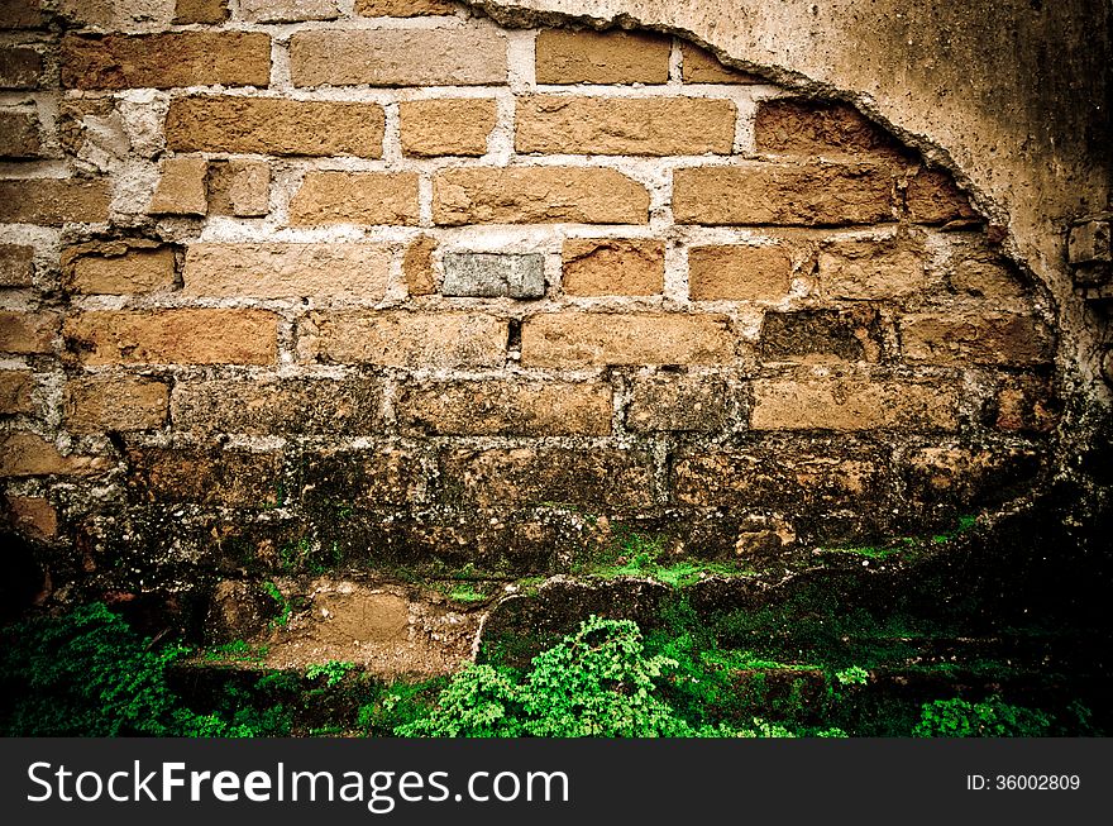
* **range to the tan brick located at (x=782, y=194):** 777 mm
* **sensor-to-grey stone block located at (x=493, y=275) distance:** 784 mm
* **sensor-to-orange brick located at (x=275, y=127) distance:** 777 mm
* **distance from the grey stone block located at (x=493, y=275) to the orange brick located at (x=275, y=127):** 269 mm
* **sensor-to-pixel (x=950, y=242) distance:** 775 mm
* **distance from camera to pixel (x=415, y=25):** 770 mm
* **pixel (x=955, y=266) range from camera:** 776 mm
